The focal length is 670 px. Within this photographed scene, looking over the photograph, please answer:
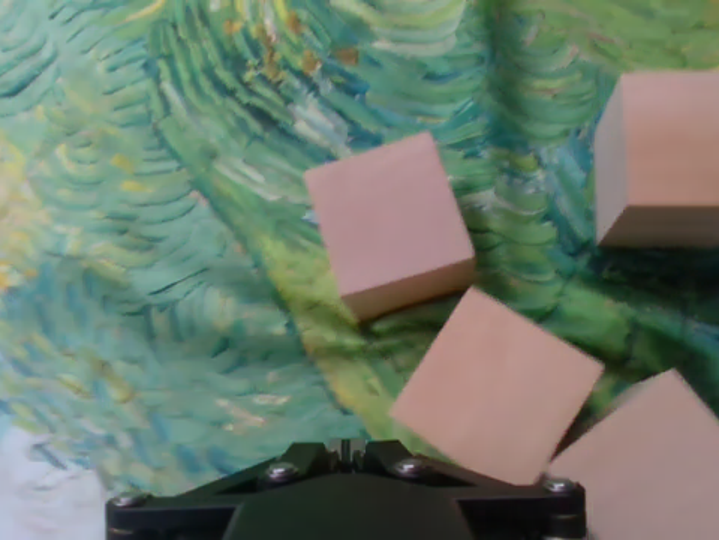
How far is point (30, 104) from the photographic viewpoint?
0.387m

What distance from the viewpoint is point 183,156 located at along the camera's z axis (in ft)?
1.200

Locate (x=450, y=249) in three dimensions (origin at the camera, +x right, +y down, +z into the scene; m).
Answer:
(0.037, -0.008, 0.273)

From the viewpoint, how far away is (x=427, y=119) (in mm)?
352

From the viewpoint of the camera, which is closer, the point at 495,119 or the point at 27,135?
the point at 495,119

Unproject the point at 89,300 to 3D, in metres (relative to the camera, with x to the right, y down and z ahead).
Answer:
(-0.140, 0.016, 0.351)

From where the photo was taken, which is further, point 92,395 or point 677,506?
point 92,395

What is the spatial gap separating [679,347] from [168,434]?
0.241 meters

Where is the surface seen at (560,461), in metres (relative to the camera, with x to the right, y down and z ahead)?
(0.074, 0.070, 0.249)

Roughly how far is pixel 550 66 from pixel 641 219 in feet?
0.358

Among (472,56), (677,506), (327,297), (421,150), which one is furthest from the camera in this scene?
(472,56)

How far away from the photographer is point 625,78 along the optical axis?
28.4cm

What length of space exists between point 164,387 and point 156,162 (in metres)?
0.121

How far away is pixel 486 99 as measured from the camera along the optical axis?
34.9 centimetres

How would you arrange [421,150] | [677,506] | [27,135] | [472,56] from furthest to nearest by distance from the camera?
1. [27,135]
2. [472,56]
3. [421,150]
4. [677,506]

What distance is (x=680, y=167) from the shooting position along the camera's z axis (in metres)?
0.271

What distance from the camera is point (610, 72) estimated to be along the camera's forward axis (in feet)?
1.138

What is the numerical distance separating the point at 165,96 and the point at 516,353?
0.241 metres

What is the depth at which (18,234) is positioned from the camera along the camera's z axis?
0.366 meters

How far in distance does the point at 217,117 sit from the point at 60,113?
0.092 m

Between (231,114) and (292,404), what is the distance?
160mm

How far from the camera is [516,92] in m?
0.349

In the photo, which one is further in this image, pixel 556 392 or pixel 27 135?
pixel 27 135
